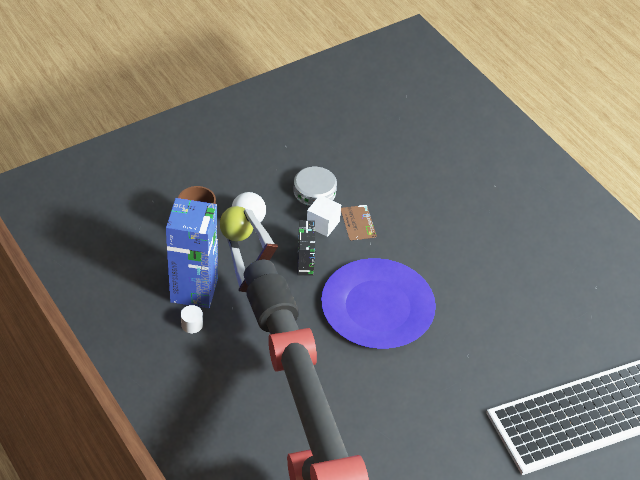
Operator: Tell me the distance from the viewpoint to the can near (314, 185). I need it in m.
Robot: ~2.36 meters
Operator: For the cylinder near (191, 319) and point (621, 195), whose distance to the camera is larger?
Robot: point (621, 195)
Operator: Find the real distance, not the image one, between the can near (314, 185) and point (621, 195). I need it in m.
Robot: ~1.33 meters
